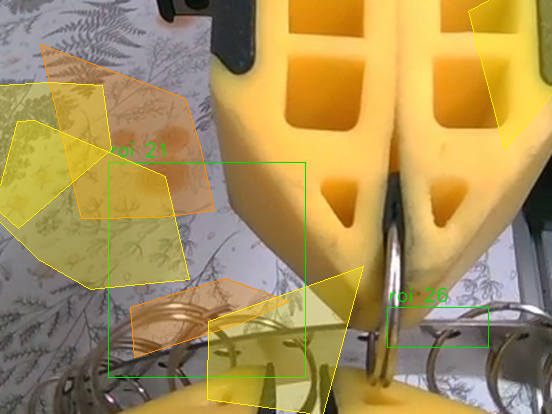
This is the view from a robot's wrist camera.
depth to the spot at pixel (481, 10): 8.5 cm.
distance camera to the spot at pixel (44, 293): 39.3 cm.
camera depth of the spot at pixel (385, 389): 8.2 cm.
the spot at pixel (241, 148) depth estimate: 8.2 cm.
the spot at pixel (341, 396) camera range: 7.9 cm.
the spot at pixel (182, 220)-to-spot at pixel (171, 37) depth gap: 14.3 cm.
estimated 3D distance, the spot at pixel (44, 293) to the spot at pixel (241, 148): 34.9 cm.
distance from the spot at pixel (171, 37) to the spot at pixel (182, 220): 22.6 cm.
